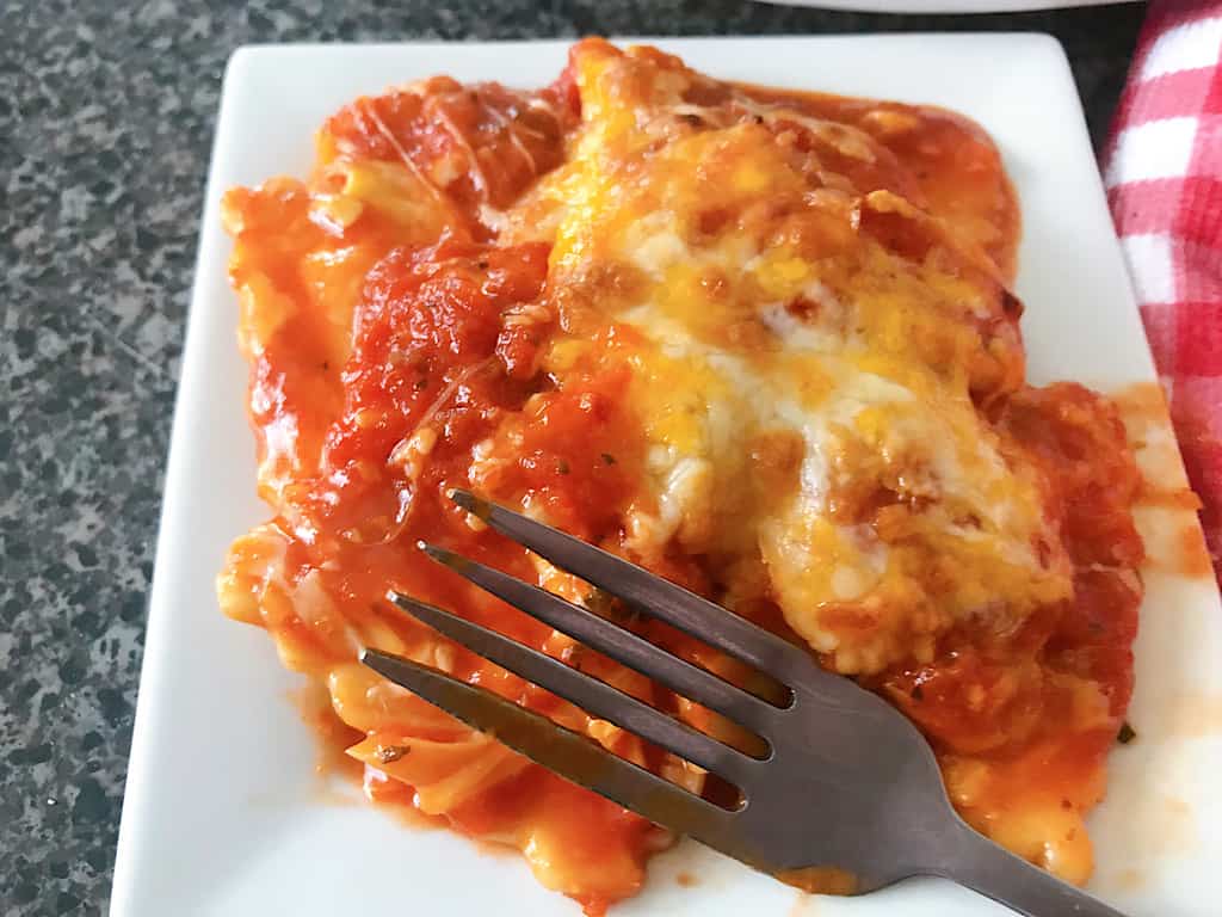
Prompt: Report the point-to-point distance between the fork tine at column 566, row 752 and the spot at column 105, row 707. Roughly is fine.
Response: 3 in

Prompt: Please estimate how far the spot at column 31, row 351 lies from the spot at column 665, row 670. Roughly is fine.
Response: 5 in

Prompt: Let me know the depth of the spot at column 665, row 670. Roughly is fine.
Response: 8 in

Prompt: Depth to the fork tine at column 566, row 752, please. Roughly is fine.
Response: 8 in

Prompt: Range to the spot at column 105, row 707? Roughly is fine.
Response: 10 in

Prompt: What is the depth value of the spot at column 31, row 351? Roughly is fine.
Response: 11 in

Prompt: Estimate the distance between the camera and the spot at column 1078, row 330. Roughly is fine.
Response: 10 in

